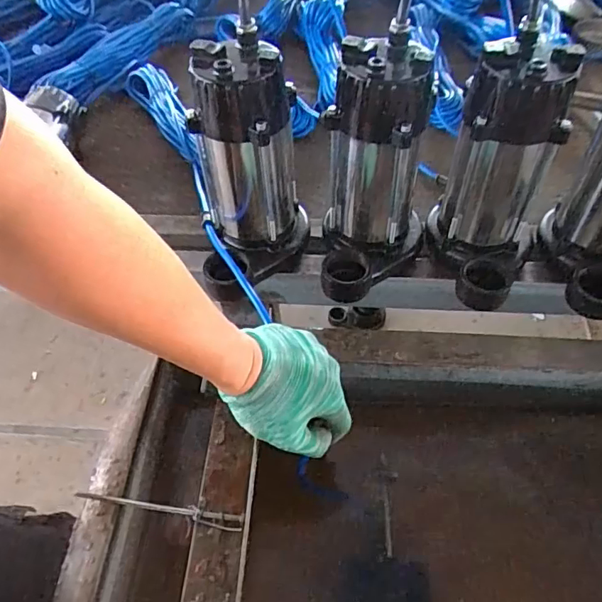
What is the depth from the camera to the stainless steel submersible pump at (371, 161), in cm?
53.0
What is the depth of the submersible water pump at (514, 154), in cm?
52.5
